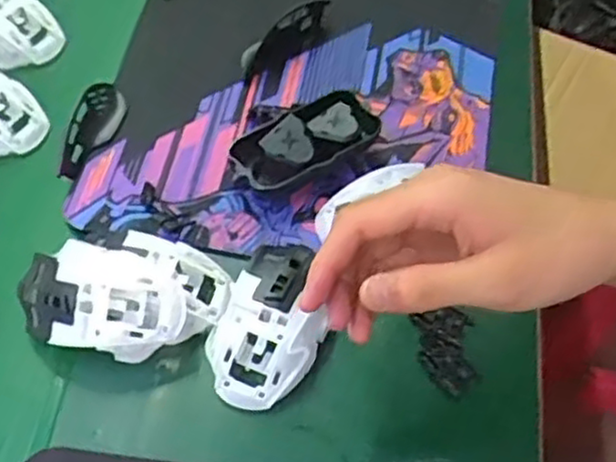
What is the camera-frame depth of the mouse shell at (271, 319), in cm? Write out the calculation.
Edges: (310, 249), (232, 407)
True size across the line of sight ≈ 11.2 cm
Apparent size = √((310 - 232)² + (407 - 249)²) = 176 px
Focal length ≈ 730 px
Depth = focal length · true size / apparent size = 730 · 11.2 / 176 = 46.5 cm
